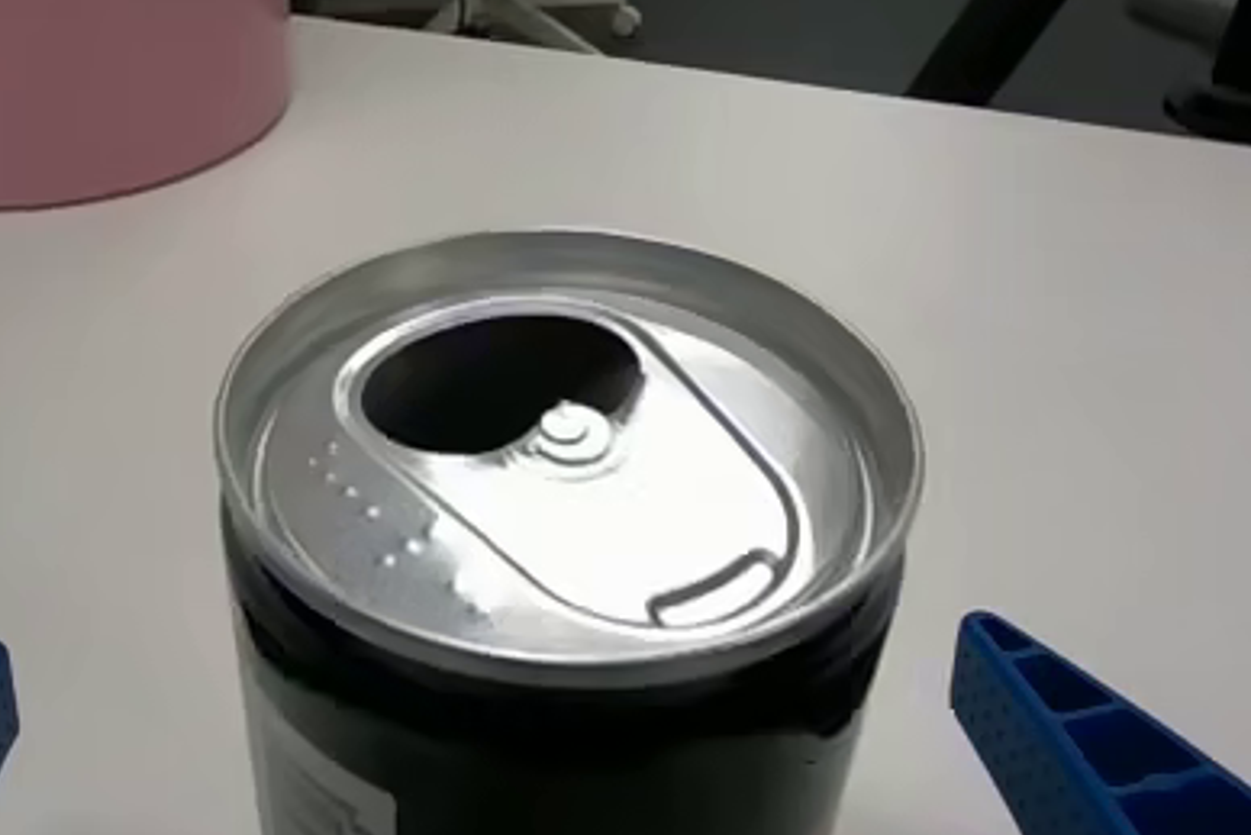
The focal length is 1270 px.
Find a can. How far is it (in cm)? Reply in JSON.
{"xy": [562, 652], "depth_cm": 7.6}
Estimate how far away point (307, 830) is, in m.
0.092
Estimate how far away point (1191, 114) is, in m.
0.623
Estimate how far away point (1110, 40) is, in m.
2.866
